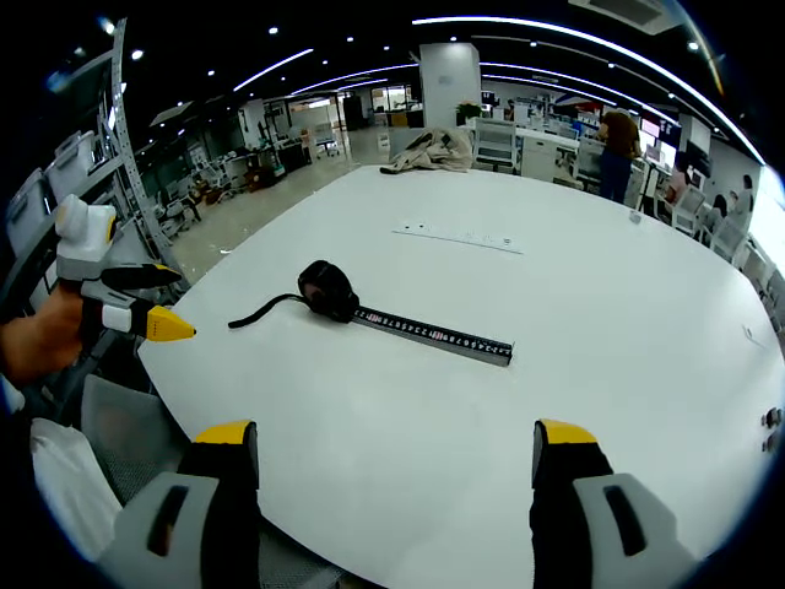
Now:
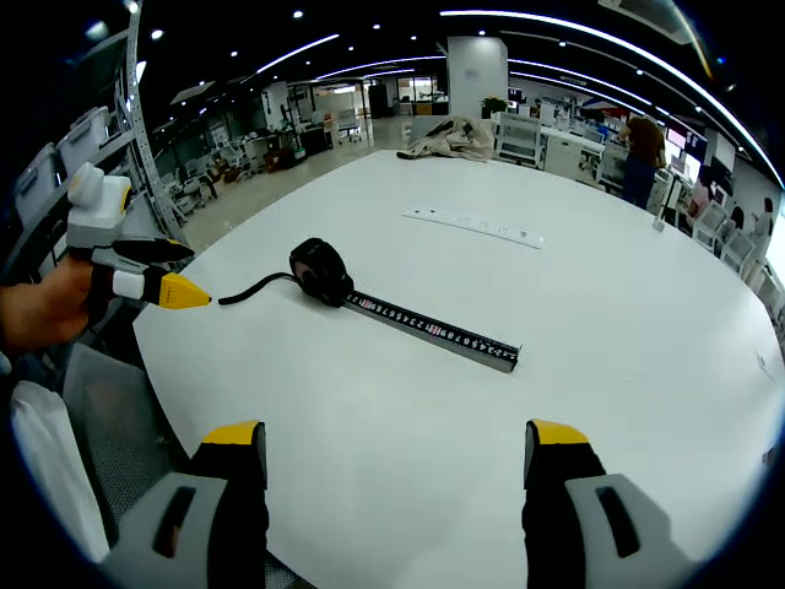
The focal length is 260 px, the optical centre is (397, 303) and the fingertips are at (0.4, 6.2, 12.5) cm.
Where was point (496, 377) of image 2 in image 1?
[493, 373]
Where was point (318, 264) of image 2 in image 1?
[327, 285]
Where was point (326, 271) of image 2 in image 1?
[336, 291]
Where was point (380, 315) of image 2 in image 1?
[387, 327]
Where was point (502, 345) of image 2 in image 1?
[497, 343]
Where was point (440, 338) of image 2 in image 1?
[443, 342]
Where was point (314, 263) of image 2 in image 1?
[324, 284]
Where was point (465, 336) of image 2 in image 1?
[465, 339]
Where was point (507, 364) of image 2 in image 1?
[503, 359]
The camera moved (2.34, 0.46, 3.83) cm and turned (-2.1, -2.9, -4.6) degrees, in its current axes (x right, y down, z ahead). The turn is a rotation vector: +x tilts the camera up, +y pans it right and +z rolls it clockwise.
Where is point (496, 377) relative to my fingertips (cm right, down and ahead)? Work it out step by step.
Match in image 1: (493, 373)
Lens distortion: small
Corrected for the turn = (493, 373) rotated by (2.1, 2.9, 4.6) degrees = (502, 372)
Shift in x = 502 - 496 = 6 px, too small to triangulate
Estimated depth: about 26.4 cm
Right of the camera: about 10.9 cm
Down from the camera: about 8.2 cm
Offset = (right, down, depth) - fingertips = (10.9, 8.2, 26.4) - (0.4, 6.2, 12.5) = (10.5, 2.0, 13.9) cm
If I closed now, would that point be between the fingertips? no
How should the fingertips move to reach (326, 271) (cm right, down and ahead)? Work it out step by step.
Match in image 1: (336, 291)
Lens distortion: small
Corrected for the turn = (336, 291) rotated by (2.1, 2.9, 4.6) degrees = (351, 277)
Shift in x = 351 - 326 = 25 px
Pixels from centre = 351 - 397 = -46 px
Depth = (focal length * move right - pixels from centre * move ahead) / shift = (260 * 2.34 - (-46) * 3.83) / 25 = (608.4 - (-176.18)) / 25 = 784.58 / 25 = 31.4 cm
Right of the camera: about -8.8 cm
Down from the camera: about -3.9 cm
Offset = (right, down, depth) - fingertips = (-8.8, -3.9, 31.4) - (0.4, 6.2, 12.5) = (-9.2, -10.1, 18.9) cm
If I closed now, would that point be between the fingertips? no
